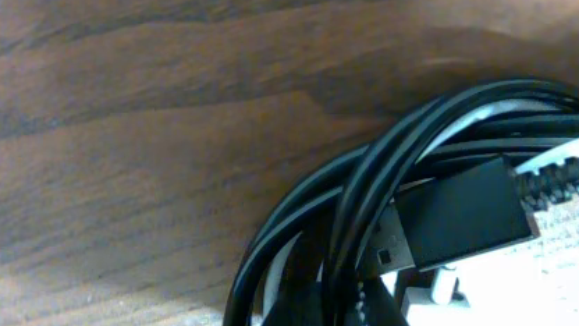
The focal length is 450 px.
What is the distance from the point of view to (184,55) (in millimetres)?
82

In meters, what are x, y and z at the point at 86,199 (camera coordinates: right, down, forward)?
(-0.039, 0.007, 0.093)

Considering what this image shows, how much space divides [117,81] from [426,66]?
0.185 feet

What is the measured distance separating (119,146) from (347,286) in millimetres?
50

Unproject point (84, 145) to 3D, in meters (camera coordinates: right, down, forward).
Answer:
(-0.038, -0.003, 0.089)

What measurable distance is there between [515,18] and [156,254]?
0.083 meters

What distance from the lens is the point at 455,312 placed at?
0.095 metres

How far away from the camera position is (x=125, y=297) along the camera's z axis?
10.0 centimetres

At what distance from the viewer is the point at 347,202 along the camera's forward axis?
8.1 centimetres

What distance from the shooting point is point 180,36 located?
0.267 ft

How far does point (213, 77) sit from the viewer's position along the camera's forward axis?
84 millimetres

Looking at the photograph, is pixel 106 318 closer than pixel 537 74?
No

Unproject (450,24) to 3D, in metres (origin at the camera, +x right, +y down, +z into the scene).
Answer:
(0.029, -0.025, 0.078)

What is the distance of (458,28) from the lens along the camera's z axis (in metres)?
0.078

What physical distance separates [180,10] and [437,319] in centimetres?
8.0

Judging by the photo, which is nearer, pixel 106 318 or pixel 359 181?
pixel 359 181

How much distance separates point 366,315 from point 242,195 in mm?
33

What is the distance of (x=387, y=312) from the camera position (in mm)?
75

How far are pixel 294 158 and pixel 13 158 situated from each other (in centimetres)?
5.3

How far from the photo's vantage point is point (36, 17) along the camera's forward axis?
8.1 cm
